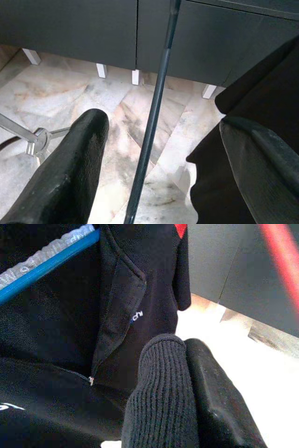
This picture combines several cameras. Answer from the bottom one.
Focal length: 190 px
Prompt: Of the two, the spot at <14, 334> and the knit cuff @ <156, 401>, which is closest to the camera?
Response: the knit cuff @ <156, 401>

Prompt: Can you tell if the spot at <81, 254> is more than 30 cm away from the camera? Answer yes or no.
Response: no

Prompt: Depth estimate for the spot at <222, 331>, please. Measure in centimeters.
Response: 84.9 cm

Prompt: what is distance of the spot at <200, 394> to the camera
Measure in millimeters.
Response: 63 mm

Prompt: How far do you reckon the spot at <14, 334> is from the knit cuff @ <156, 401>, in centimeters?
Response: 14.5 cm

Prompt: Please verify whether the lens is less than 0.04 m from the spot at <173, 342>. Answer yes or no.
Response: no

